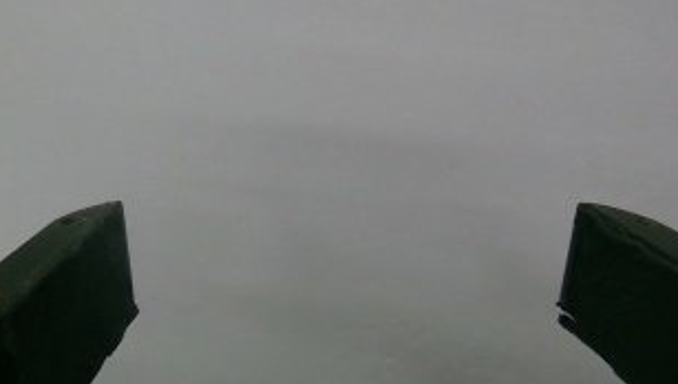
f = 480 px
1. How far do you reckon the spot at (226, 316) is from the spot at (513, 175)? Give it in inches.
4.0 in.
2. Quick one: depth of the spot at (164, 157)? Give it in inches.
6.4 in.
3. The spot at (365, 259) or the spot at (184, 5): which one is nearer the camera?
The spot at (365, 259).
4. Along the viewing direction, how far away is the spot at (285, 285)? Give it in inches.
5.5 in.
